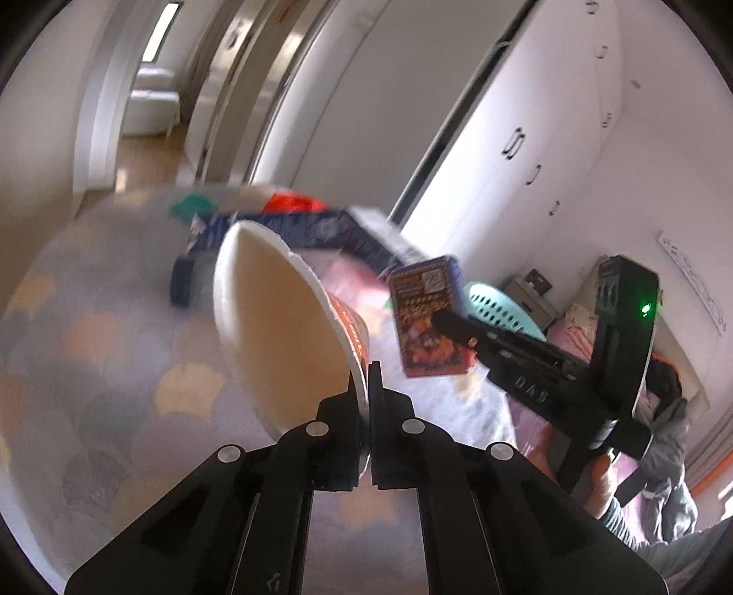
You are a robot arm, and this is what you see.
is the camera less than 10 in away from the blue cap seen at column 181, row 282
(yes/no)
Yes.
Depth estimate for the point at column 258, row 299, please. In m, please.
Approx. 0.125 m.
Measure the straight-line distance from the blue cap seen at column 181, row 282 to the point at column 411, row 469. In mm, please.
Approx. 215 mm.
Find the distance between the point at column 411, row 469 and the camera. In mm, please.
Approx. 67 mm.
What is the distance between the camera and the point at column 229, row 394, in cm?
Approx. 17.3 cm.
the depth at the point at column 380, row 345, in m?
Approx. 0.292 m.
